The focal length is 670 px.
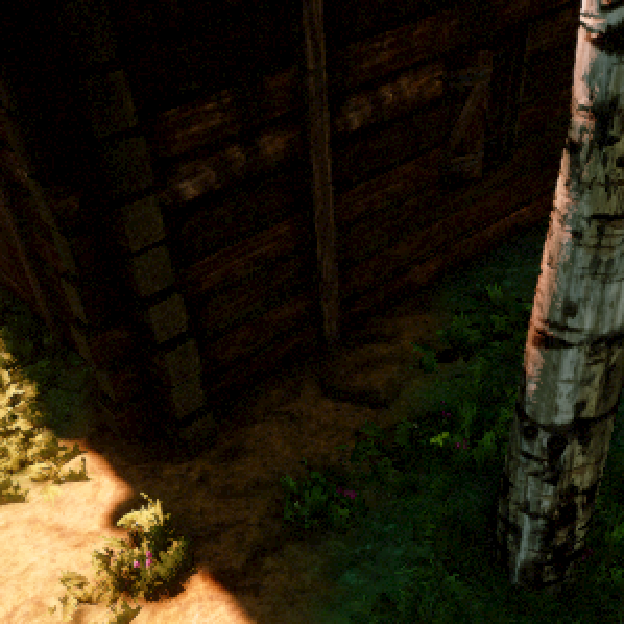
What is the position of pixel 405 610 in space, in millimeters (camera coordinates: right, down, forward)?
(599, 1910, 4015)

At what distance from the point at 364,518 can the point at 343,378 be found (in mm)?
1699

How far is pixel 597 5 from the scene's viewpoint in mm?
2565

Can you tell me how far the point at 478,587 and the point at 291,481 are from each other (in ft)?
4.88

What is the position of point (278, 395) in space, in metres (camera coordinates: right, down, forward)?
(-0.32, 0.81, 6.07)

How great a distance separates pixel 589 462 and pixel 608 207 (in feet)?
4.77

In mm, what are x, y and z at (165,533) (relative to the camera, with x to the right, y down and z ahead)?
(-1066, 1621, 4565)

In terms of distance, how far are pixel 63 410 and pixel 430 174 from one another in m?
4.13

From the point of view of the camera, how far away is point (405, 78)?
20.2 ft

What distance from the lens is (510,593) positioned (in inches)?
162

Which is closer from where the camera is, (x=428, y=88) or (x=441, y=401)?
(x=441, y=401)

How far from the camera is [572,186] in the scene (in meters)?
2.92

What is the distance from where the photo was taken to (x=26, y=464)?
5.50 metres

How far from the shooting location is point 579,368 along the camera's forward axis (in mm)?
3279

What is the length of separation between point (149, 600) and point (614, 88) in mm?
3823

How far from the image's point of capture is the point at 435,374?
6148 mm

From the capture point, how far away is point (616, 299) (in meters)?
3.06

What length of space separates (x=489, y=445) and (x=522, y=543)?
1239 mm

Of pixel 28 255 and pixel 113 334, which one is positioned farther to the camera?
pixel 28 255

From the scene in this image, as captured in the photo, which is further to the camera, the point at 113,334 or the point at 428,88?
the point at 428,88

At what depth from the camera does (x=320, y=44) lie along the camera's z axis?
5317mm
